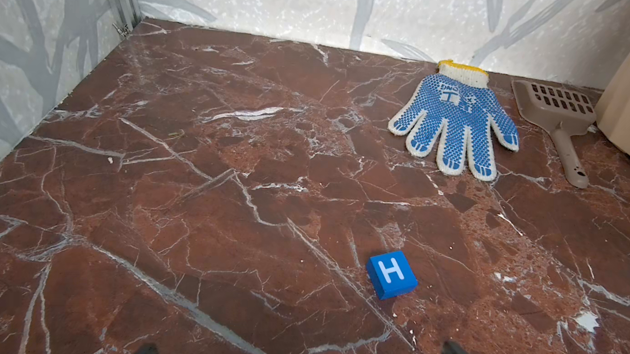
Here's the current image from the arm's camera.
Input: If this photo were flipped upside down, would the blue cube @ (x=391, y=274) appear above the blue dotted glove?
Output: Yes
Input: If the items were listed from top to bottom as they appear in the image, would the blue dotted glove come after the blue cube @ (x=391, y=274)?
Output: No
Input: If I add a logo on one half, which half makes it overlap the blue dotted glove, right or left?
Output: Right
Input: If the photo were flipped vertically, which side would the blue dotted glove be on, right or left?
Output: Right
